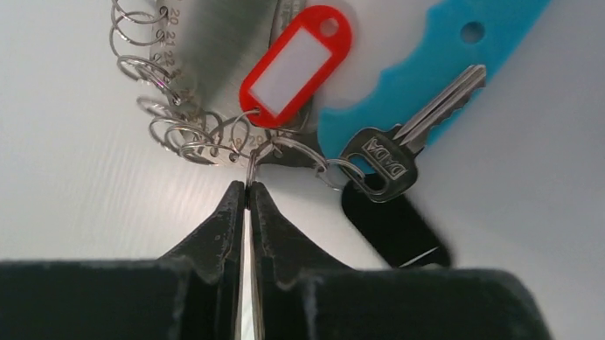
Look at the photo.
Width across the red tag located at 296,66, please. (in centimeters) -> 2.2 cm
I want to know how far the metal key located at 379,155 is from the camera. (in centimeters) -> 12.5 cm
how long is the red tag located at 296,66 actually, not in the image
(in centimeters) -> 4.9 cm
